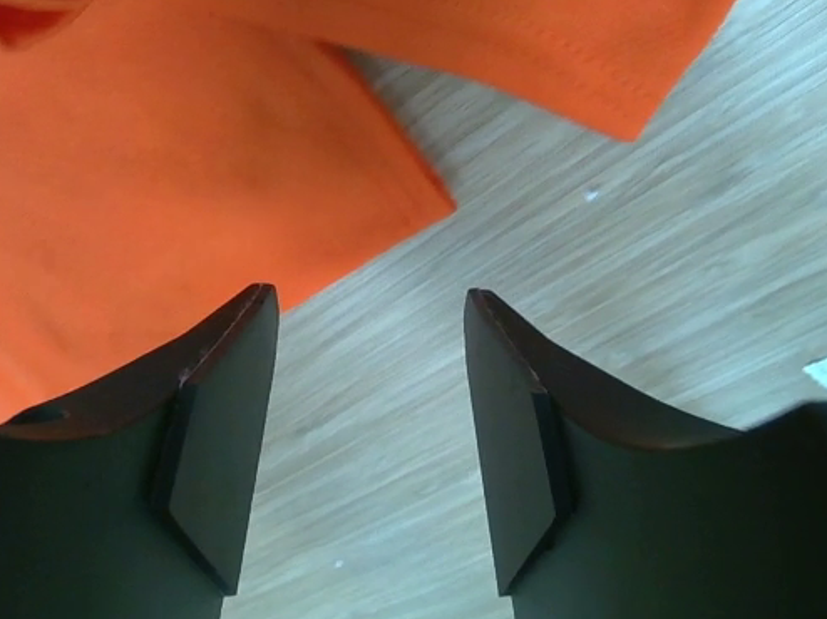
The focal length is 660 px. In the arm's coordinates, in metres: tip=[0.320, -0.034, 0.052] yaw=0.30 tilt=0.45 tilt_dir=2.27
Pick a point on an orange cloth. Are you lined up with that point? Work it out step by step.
Orange cloth: pixel (106, 124)
Spot straight below the gripper: (393, 232)
Gap right in the image ≈ -0.070 m
Gap up in the image ≈ 0.032 m
Image right, in the arm's axes = (cos(yaw), sin(yaw)) = (cos(0.30), sin(0.30)) = (0.955, 0.296)
Image up, in the arm's axes = (-sin(yaw), cos(yaw)) = (-0.296, 0.955)
Move = gap right × image right + gap up × image up = -0.070 × (0.955, 0.296) + 0.032 × (-0.296, 0.955) = (-0.076, 0.010) m
Goal = tip + move = (0.320, -0.034) + (-0.076, 0.010) = (0.244, -0.024) m
Distance to move = √((-0.076)² + 0.010²) = 0.077 m
Lined up (within 0.02 m)? 0.077 ≥ 0.02, so no
